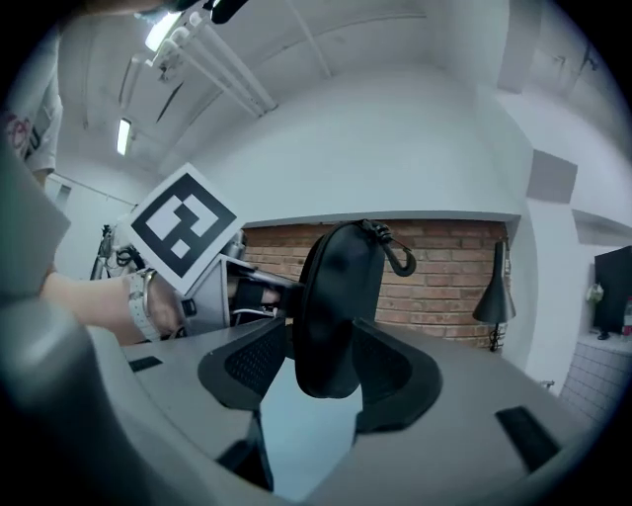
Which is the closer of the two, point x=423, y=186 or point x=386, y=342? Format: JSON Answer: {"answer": "point x=386, y=342"}
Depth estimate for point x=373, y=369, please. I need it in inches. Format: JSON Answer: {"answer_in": 3.1}
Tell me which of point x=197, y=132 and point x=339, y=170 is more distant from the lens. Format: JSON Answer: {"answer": "point x=197, y=132"}
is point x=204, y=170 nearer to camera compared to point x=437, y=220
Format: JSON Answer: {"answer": false}
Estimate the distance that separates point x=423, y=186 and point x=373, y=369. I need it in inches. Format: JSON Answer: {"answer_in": 29.6}
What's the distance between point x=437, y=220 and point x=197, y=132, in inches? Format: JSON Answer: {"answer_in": 125.8}
